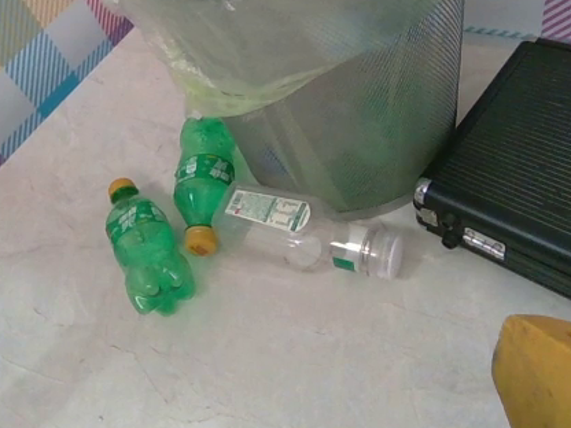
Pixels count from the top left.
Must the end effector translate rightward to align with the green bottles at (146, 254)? No
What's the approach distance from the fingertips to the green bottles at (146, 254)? 0.335 metres
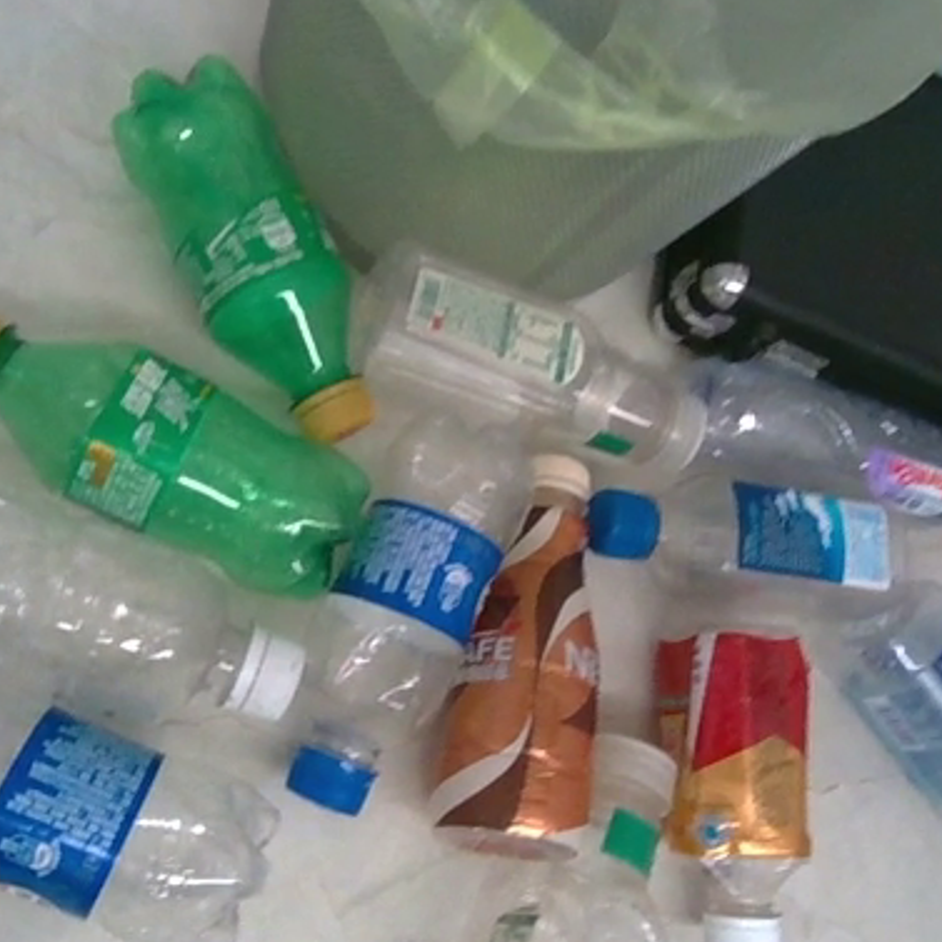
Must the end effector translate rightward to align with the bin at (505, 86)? Yes
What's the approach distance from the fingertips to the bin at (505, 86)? 0.243 metres
